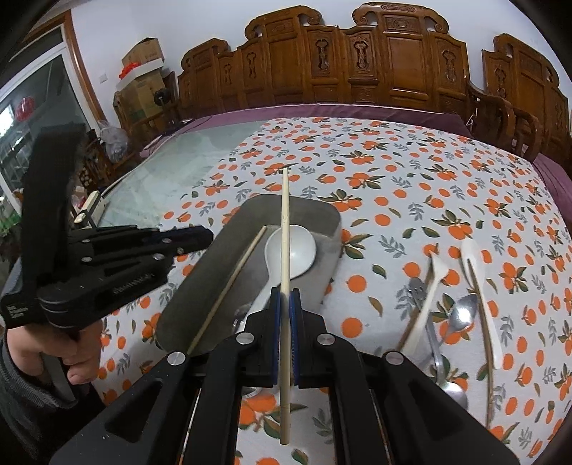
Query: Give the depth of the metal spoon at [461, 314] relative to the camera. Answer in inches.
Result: 6.0in
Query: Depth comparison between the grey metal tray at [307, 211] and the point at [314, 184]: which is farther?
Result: the point at [314, 184]
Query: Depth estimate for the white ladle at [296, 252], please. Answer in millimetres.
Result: 241mm
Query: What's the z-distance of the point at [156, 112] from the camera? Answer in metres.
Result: 1.383m
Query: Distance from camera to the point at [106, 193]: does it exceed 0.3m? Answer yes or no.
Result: yes
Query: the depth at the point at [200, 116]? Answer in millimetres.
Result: 1502mm
